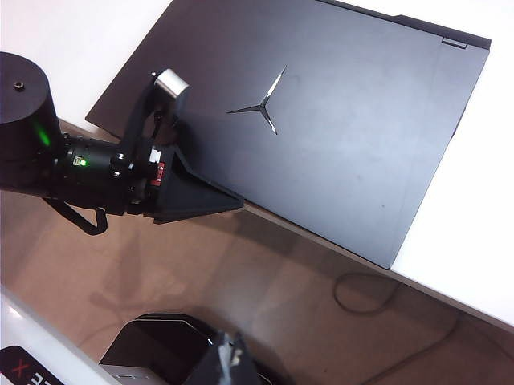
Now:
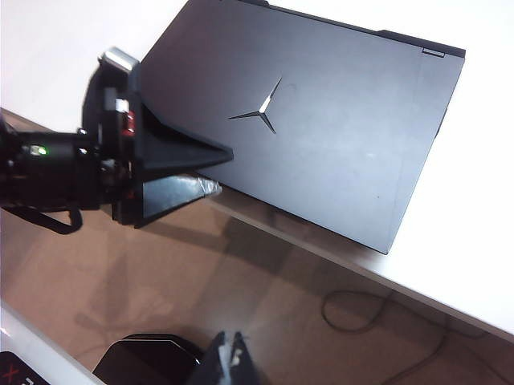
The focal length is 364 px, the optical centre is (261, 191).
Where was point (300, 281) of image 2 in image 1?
[312, 263]
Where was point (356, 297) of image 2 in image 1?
[369, 280]
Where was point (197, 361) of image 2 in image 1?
[210, 341]
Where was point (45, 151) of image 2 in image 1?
moved
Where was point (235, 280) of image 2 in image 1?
[246, 261]
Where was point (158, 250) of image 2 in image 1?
[170, 231]
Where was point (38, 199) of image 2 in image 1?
moved
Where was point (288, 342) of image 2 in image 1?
[299, 323]
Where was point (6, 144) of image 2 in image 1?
moved
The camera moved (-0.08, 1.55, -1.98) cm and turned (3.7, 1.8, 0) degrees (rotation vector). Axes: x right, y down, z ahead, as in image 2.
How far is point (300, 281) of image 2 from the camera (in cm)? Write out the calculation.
In image 1: (312, 263)
Lens distortion: small
With the camera's turn undone = (312, 263) rotated by (-3.7, -1.8, 0) degrees = (301, 287)
Parallax in y = 287 - 281 = 6 px, too small to triangulate
Depth by eye: about 109.8 cm
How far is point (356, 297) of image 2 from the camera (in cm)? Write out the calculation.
In image 1: (369, 280)
Lens distortion: small
With the camera's turn undone = (369, 280) rotated by (-3.7, -1.8, 0) degrees = (358, 304)
Parallax in y = 304 - 297 = 7 px, too small to triangulate
Depth by eye: about 105.9 cm
